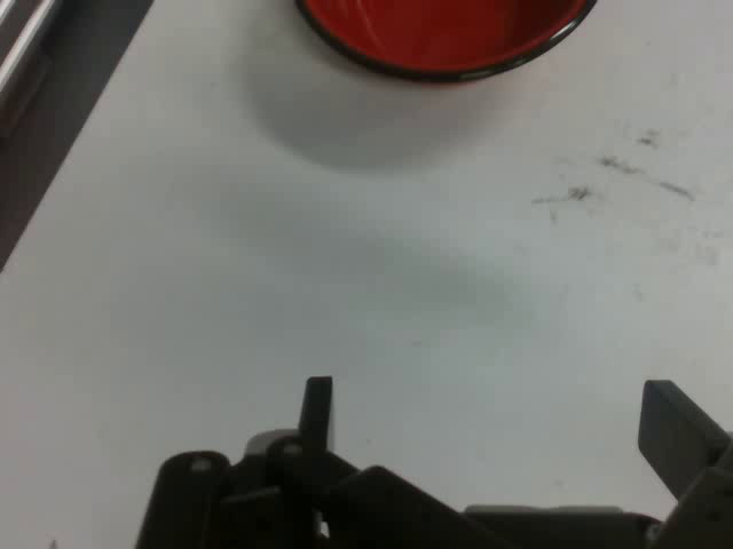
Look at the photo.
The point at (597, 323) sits 334 mm from the camera.
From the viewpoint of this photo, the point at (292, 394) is 338 mm away.
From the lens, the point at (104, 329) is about 354 mm away.
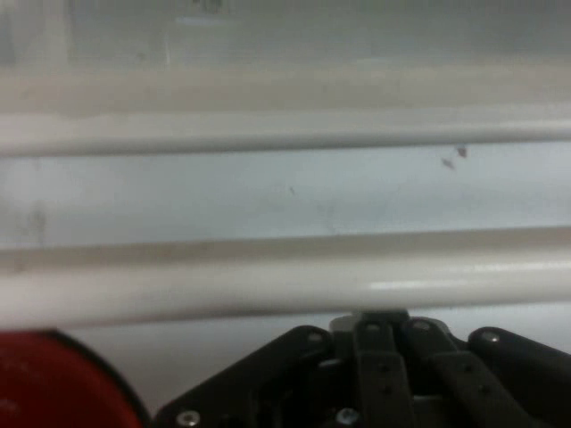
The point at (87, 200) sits 285 mm from the camera.
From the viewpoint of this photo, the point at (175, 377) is 253 mm away.
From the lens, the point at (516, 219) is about 302 mm away.
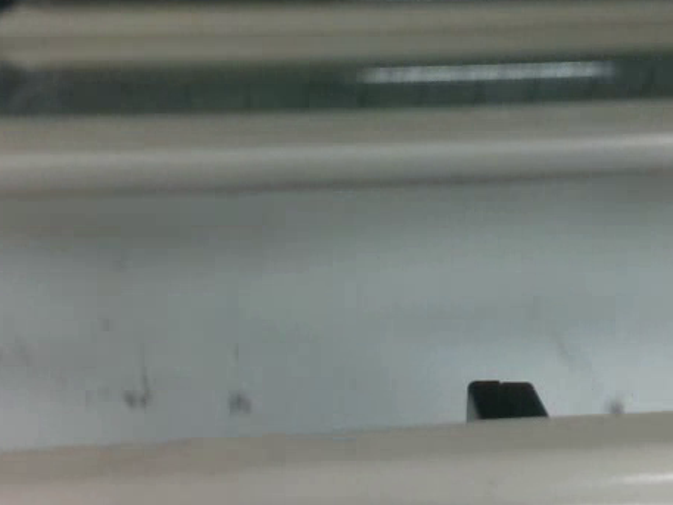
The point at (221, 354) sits 318 mm from the camera.
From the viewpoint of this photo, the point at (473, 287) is 334 mm away.
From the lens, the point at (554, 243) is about 345 mm away.
